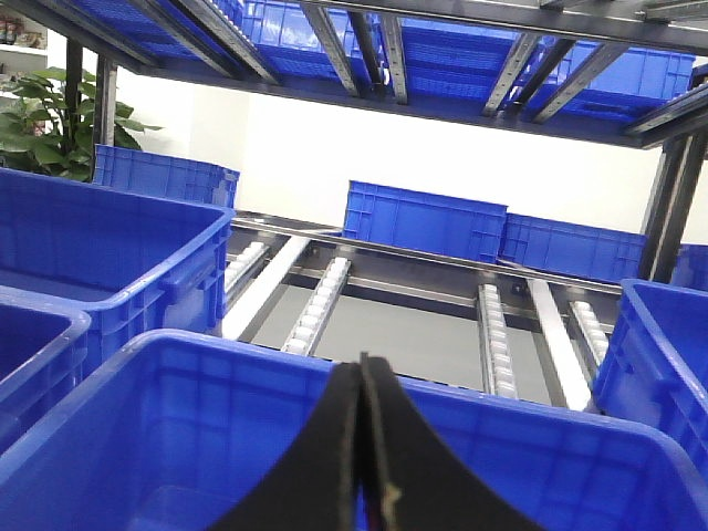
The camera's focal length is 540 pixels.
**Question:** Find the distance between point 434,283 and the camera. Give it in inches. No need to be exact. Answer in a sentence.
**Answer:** Point 434,283 appears at a camera distance of 44 inches.

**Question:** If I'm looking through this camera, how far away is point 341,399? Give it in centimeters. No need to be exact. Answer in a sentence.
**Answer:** The depth of point 341,399 is 9 centimeters.

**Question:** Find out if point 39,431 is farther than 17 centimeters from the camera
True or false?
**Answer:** true

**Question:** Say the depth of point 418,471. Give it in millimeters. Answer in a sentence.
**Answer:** From the viewpoint of this photo, point 418,471 is 73 millimeters away.

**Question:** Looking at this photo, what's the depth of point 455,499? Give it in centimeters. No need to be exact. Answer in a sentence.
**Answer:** The distance between the lens and point 455,499 is 7 centimeters.

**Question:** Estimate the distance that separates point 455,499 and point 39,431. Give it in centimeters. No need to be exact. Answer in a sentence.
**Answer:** distance from point 455,499 to point 39,431 is roughly 35 centimeters

